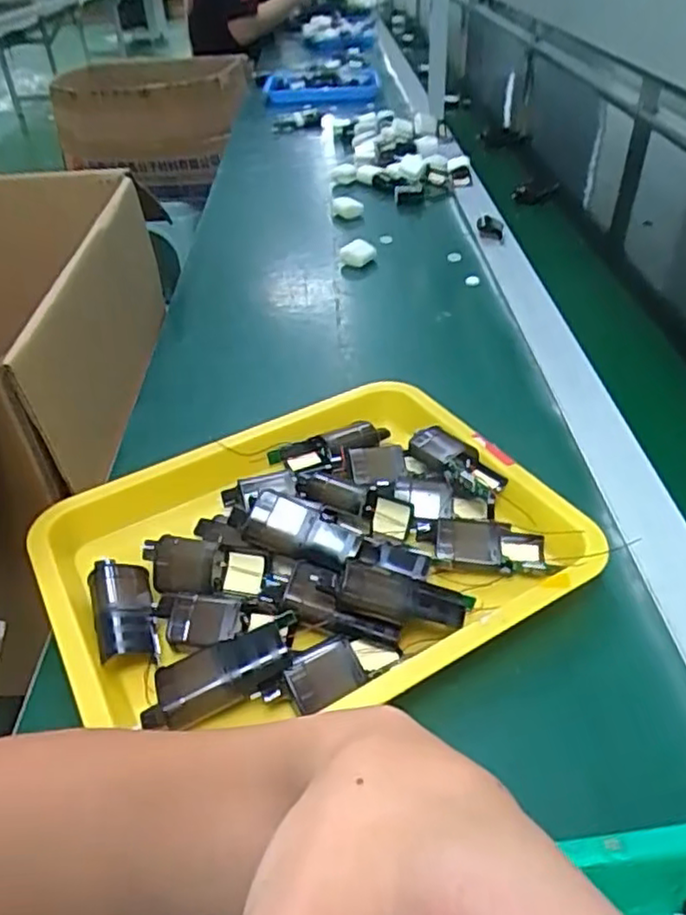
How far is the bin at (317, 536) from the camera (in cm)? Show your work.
Endpoints: (80, 718), (595, 524)
Physical size ~ 37.8 cm
Size in pixels = sqrt((595 - 80)**2 + (718 - 524)**2) = 550 px
Focal length ~ 670 px
Distance = focal length * physical size / size in pixels = 670 * 37.8 / 550 = 46.0 cm
